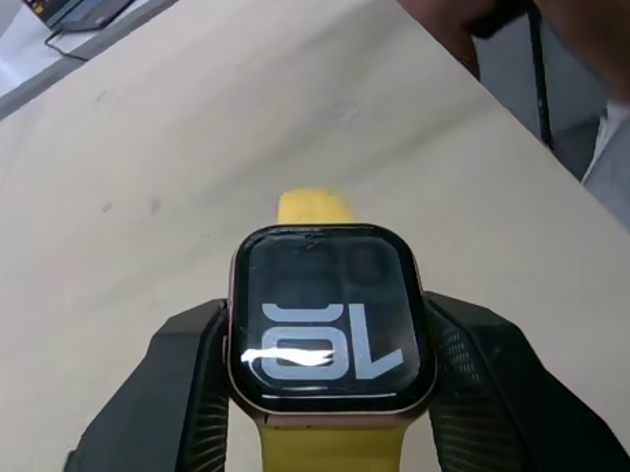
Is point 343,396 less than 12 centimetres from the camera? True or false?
True
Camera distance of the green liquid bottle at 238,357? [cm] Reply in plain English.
There isn't a green liquid bottle in this view.
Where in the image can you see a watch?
325,323
